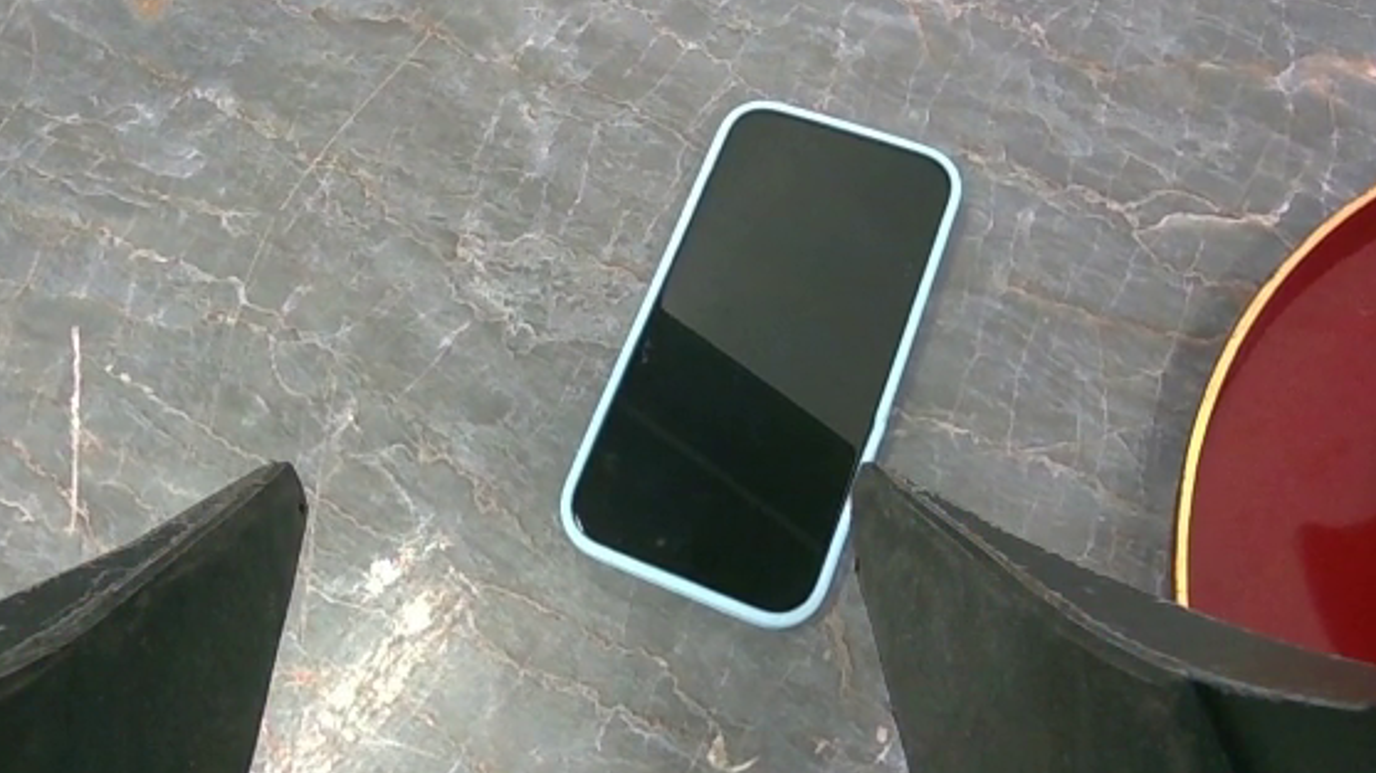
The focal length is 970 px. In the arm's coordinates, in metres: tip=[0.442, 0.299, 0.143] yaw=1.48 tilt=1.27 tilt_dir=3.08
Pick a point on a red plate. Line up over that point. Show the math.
Red plate: at (1280, 490)
Spot straight below the gripper: (623, 615)
Gap right in the image ≈ 0.174 m
Gap up in the image ≈ 0.027 m
Image right, in the arm's axes = (cos(yaw), sin(yaw)) = (cos(1.48), sin(1.48)) = (0.091, 0.996)
Image up, in the arm's axes = (-sin(yaw), cos(yaw)) = (-0.996, 0.091)
Move = gap right × image right + gap up × image up = 0.174 × (0.091, 0.996) + 0.027 × (-0.996, 0.091) = (-0.011, 0.176) m
Goal = tip + move = (0.442, 0.299) + (-0.011, 0.176) = (0.431, 0.475) m
Distance to move = √((-0.011)² + 0.176²) = 0.176 m
Lined up before the move (within 0.02 m)? 0.176 ≥ 0.02, so no
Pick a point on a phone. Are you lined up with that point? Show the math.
Phone: at (744, 406)
Spot straight below the gripper: (623, 615)
Gap right in the image ≈ 0.035 m
Gap up in the image ≈ 0.054 m
Image right, in the arm's axes = (cos(yaw), sin(yaw)) = (cos(1.48), sin(1.48)) = (0.091, 0.996)
Image up, in the arm's axes = (-sin(yaw), cos(yaw)) = (-0.996, 0.091)
Move = gap right × image right + gap up × image up = 0.035 × (0.091, 0.996) + 0.054 × (-0.996, 0.091) = (-0.051, 0.040) m
Goal = tip + move = (0.442, 0.299) + (-0.051, 0.040) = (0.391, 0.339) m
Distance to move = √((-0.051)² + 0.040²) = 0.065 m
Lined up (within 0.02 m)? 0.065 ≥ 0.02, so no
